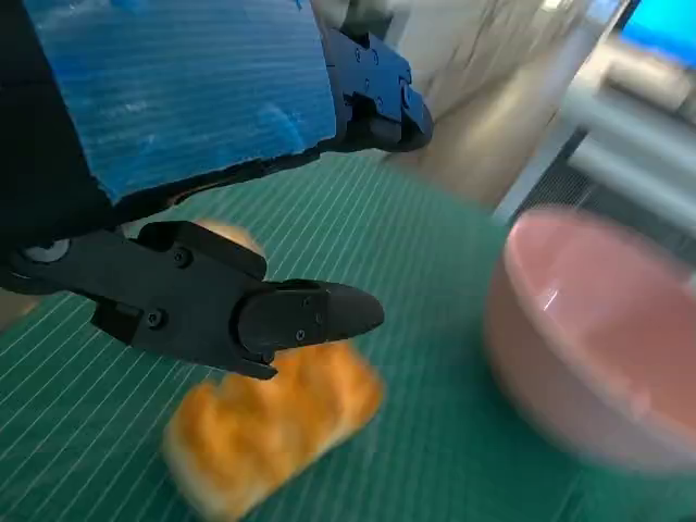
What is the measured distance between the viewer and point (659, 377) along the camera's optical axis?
0.317 metres

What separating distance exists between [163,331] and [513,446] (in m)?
0.278

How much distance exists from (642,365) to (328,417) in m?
0.269

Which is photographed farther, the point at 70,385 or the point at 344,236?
the point at 344,236

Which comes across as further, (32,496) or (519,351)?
(519,351)

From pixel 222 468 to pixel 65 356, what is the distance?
0.115m

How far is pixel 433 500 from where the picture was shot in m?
0.242

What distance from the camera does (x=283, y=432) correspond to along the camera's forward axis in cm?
19.6

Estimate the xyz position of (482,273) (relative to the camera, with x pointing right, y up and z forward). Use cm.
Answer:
(13.3, -1.0, 41.9)

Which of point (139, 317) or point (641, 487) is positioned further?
point (641, 487)

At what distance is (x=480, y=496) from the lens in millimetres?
254

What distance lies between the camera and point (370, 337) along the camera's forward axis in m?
0.312

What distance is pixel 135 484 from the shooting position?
0.197m

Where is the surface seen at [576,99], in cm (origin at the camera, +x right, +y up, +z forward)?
(45.5, 32.5, 83.5)

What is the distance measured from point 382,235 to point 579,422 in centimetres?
22.7

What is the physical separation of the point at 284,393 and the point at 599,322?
28.4 cm

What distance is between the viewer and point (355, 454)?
246mm

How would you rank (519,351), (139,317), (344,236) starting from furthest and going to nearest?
1. (344,236)
2. (519,351)
3. (139,317)

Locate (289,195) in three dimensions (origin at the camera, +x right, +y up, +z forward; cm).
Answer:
(-5.3, 6.4, 40.1)

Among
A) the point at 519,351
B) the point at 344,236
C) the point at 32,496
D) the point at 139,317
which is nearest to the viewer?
the point at 139,317

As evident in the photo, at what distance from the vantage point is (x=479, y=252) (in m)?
0.443

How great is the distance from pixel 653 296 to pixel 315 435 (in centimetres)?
29.6

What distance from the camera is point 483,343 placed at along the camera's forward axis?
349 mm
